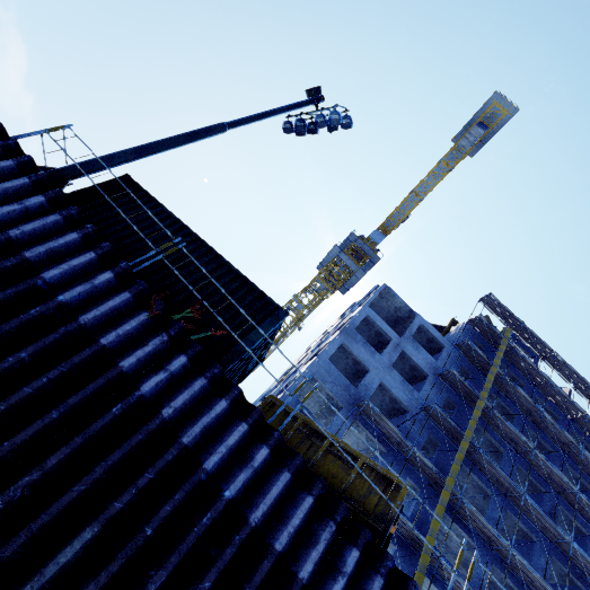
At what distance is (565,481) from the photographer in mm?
28342

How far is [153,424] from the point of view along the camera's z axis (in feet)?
17.5

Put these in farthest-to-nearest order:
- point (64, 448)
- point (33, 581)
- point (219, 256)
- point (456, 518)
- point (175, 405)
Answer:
1. point (456, 518)
2. point (219, 256)
3. point (175, 405)
4. point (64, 448)
5. point (33, 581)

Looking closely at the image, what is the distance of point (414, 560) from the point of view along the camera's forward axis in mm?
22177

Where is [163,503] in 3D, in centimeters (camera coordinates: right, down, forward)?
(-182, 284, 493)

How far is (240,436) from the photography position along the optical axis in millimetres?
5804

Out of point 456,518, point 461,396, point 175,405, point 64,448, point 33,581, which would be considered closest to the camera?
point 33,581

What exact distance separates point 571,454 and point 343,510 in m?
35.1

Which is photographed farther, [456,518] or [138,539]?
[456,518]

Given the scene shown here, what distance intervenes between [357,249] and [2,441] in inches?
2004

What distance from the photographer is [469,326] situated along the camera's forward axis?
3554 cm

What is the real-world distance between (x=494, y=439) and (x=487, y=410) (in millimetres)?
2539

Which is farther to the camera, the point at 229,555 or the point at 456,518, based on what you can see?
the point at 456,518

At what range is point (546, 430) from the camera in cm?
3178

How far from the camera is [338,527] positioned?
582cm

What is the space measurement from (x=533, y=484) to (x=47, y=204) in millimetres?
37230

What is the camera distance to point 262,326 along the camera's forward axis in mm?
8170

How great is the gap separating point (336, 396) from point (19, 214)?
22.5m

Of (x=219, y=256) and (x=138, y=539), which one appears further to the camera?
(x=219, y=256)

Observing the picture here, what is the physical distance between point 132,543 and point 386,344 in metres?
29.0

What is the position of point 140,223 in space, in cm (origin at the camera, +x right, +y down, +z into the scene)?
(-395, -181, 891)

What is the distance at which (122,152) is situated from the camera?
8.61 meters

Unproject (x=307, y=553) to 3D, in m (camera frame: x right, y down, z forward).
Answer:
(0.16, 3.77, 5.42)
